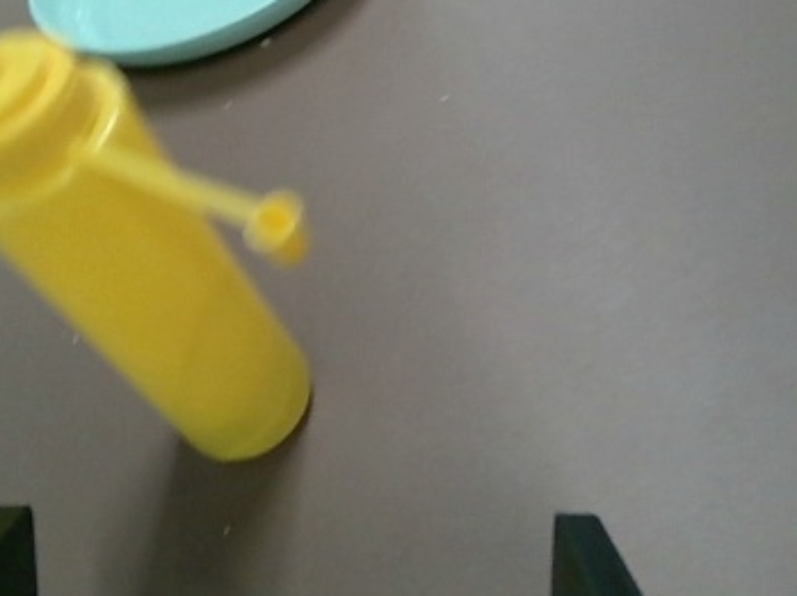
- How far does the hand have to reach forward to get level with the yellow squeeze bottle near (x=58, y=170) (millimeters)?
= 36
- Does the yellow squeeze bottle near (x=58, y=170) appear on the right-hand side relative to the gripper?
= no
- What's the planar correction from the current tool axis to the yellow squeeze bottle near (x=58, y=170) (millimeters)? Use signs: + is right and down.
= -54, -65
